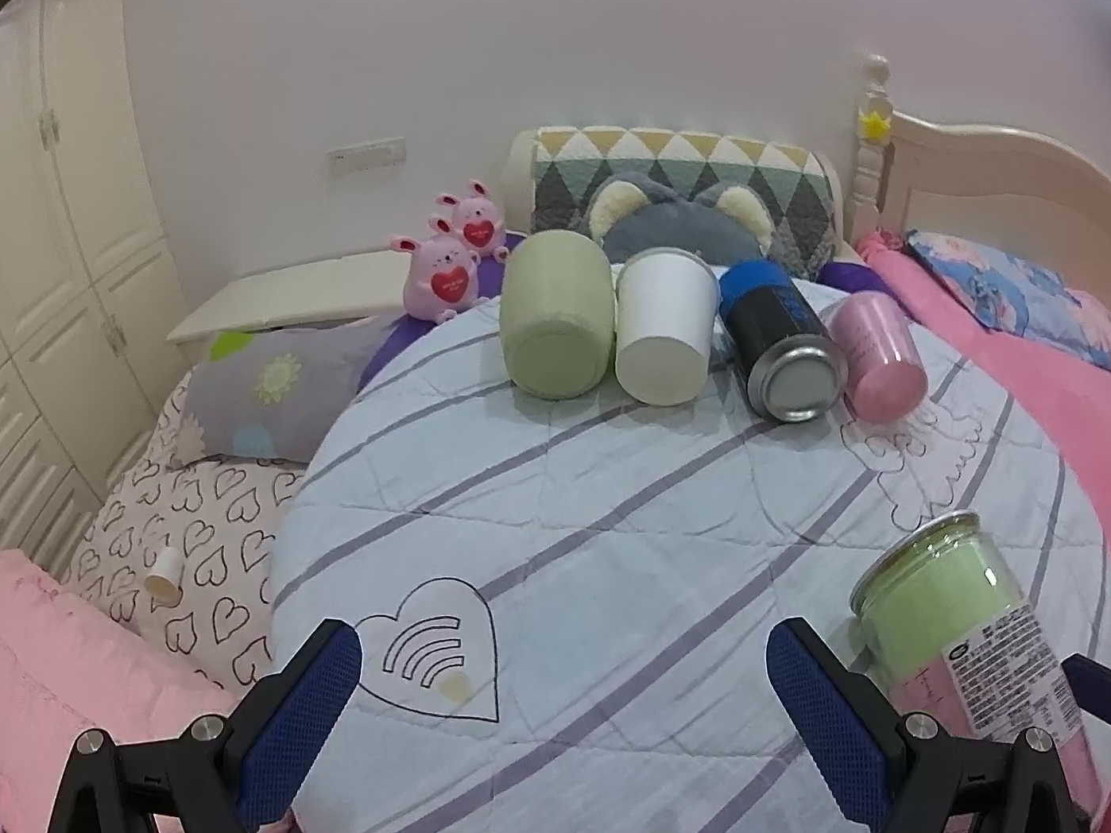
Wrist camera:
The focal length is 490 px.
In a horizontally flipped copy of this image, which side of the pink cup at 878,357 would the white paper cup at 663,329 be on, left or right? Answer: right
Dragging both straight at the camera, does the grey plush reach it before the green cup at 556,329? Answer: no
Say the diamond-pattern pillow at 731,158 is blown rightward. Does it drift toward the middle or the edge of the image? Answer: the edge
